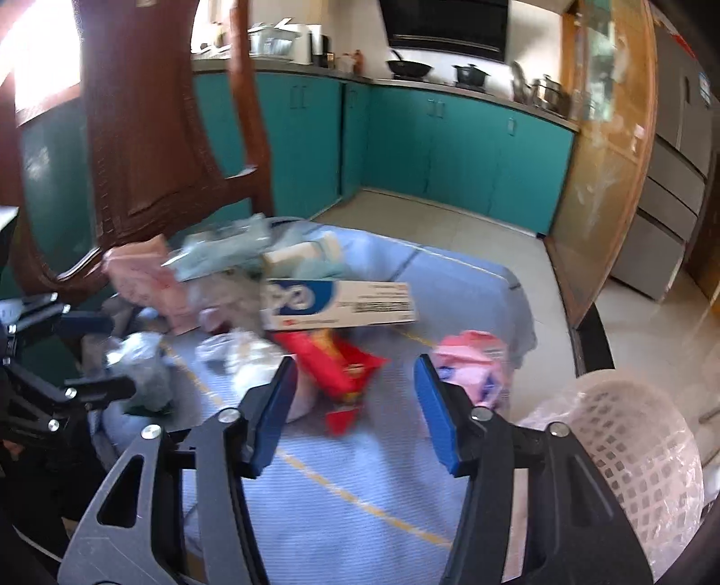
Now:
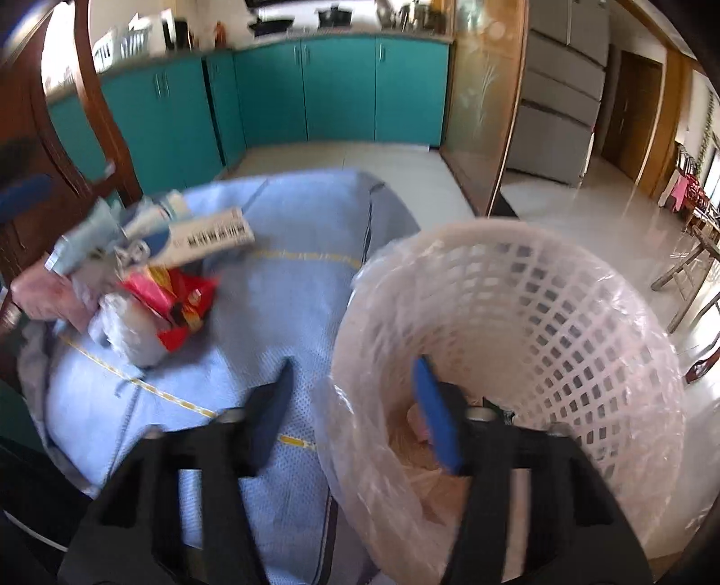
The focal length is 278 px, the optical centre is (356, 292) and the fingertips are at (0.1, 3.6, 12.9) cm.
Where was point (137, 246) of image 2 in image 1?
[295, 290]
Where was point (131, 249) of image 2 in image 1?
[290, 292]
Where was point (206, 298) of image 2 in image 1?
[365, 375]
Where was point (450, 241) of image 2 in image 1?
[591, 393]
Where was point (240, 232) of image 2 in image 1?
[408, 313]
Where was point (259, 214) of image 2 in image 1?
[416, 291]
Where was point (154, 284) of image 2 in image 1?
[321, 349]
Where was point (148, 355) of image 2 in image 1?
[290, 413]
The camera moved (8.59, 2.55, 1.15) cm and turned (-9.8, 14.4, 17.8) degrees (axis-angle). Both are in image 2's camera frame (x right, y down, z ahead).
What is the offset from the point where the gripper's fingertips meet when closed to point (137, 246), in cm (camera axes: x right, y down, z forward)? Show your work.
Same point in image 1: (295, 290)
Lens distortion: too large to triangulate
Depth ≈ 17.4 cm
Right of the camera ≈ -18.0 cm
Down from the camera ≈ -3.7 cm
Offset = (right, down, depth) - fingertips = (-18.0, -3.7, 17.4) - (0.1, 3.6, 12.9) = (-18.1, -7.3, 4.5) cm
Between the fingers? no
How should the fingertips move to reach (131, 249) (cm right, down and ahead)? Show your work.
Same point in image 1: (290, 292)
Lens distortion: too large to triangulate
Depth ≈ 17.0 cm
Right of the camera ≈ -18.4 cm
Down from the camera ≈ -3.5 cm
Offset = (right, down, depth) - fingertips = (-18.4, -3.5, 17.0) - (0.1, 3.6, 12.9) = (-18.5, -7.1, 4.1) cm
Between the fingers? no
